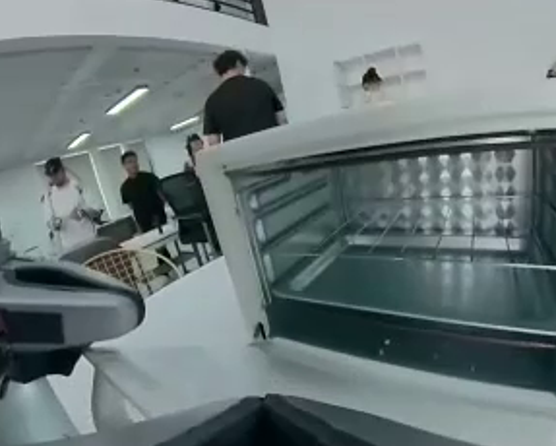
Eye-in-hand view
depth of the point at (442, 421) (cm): 20.6
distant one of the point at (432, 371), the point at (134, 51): point at (134, 51)
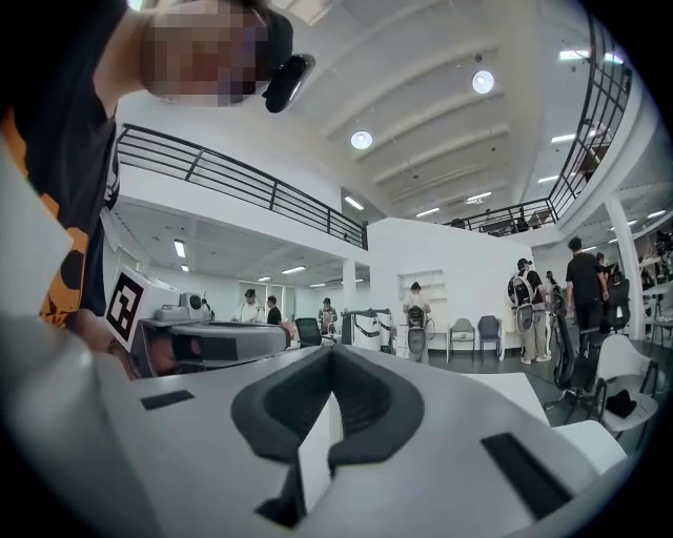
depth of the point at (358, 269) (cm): 470.1
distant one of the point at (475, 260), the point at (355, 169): point at (355, 169)
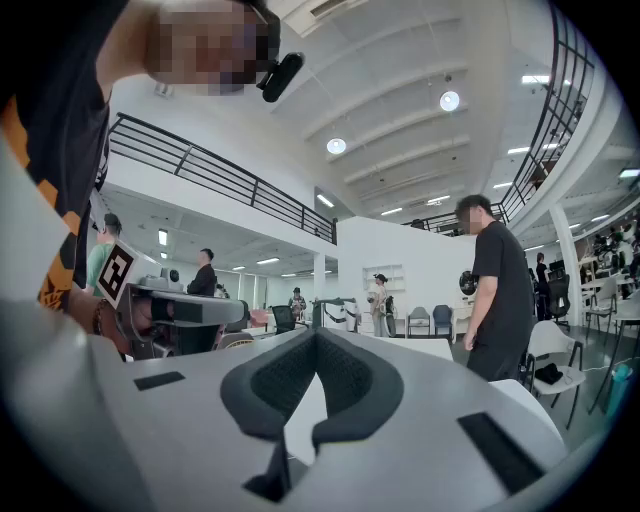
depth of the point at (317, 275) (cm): 422.4
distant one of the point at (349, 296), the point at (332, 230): point at (332, 230)
